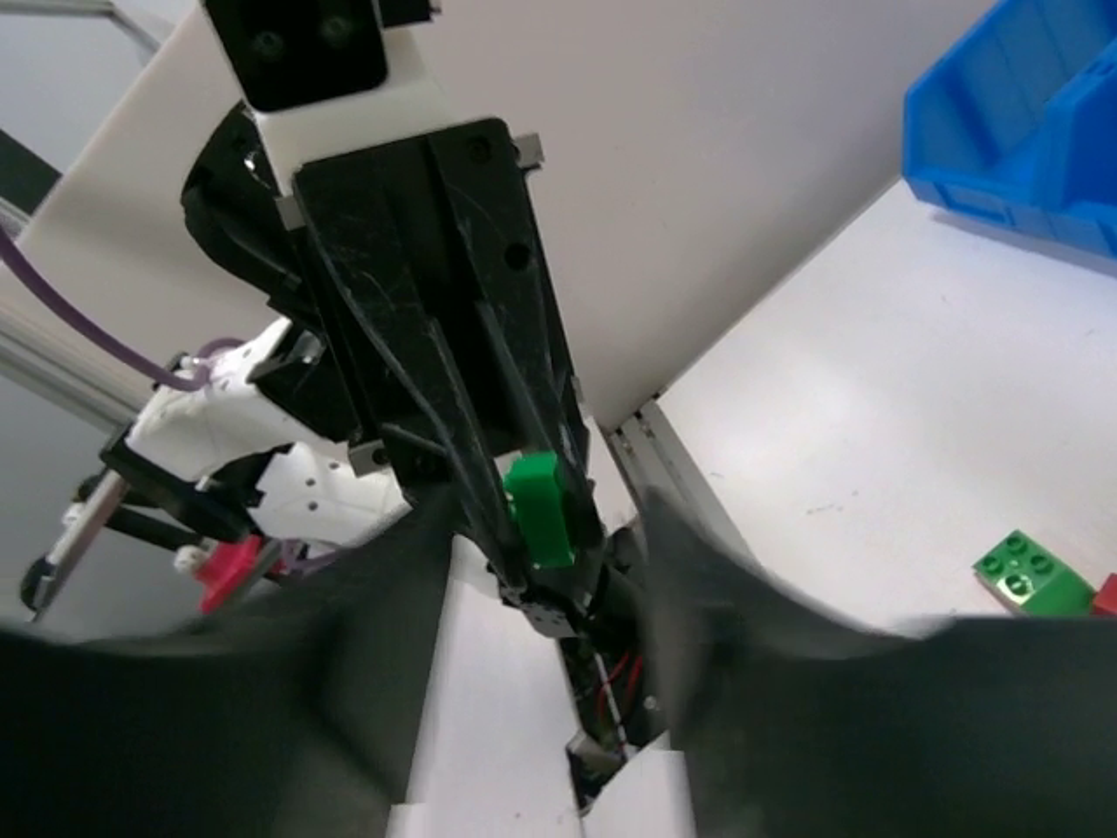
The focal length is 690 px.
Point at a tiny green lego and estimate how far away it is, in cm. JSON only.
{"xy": [533, 487], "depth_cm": 14.6}
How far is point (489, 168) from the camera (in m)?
0.188
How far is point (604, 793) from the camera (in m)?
0.495
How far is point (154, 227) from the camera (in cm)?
61.0
